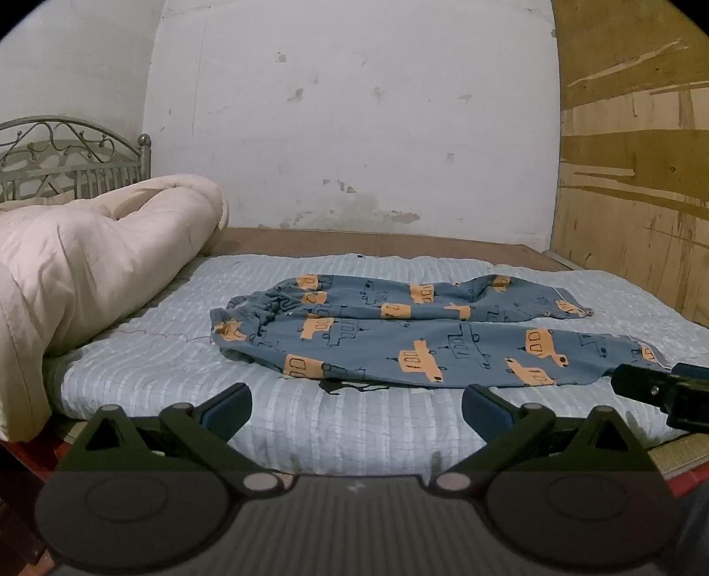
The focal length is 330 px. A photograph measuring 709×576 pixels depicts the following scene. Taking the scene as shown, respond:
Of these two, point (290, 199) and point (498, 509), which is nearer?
point (498, 509)

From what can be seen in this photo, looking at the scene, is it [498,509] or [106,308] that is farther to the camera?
[106,308]

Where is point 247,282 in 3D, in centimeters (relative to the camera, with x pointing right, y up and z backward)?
(-22.8, 4.9, -62.8)

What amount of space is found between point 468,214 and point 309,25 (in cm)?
128.6

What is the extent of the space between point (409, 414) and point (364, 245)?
3.427ft

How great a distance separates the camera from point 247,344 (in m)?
0.315

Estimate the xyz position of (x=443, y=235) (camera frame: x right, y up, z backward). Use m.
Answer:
(0.404, 0.351, -1.559)

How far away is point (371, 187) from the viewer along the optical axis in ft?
4.940

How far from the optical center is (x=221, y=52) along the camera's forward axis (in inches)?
49.06

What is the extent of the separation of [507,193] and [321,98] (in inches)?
40.33

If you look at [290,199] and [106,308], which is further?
[290,199]

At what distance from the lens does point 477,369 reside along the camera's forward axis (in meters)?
0.306

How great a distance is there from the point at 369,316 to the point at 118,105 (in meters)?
1.804

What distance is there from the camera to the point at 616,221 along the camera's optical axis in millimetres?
938

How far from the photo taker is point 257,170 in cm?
149.6

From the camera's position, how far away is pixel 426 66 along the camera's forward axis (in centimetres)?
125.4

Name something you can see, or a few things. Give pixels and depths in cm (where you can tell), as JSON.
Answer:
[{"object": "white wall", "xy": [355, 124], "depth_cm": 139.5}, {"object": "metal headboard", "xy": [66, 155]}, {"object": "plywood panel", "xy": [633, 177]}, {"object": "light blue bed cover", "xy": [177, 359], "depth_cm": 31.9}, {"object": "rolled cream duvet", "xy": [89, 275], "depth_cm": 32.2}]

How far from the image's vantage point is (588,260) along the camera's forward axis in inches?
45.13
